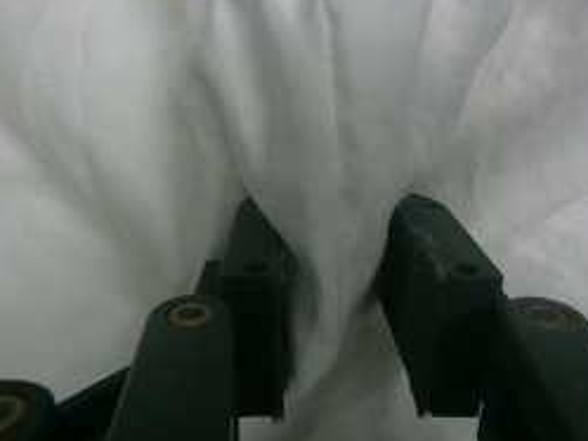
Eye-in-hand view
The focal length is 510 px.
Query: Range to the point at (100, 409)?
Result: 2.7 inches
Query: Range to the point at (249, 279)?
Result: 3.1 inches
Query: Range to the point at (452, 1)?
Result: 3.5 inches
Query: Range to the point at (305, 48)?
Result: 3.3 inches
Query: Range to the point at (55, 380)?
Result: 4.1 inches
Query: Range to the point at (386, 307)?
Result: 3.9 inches
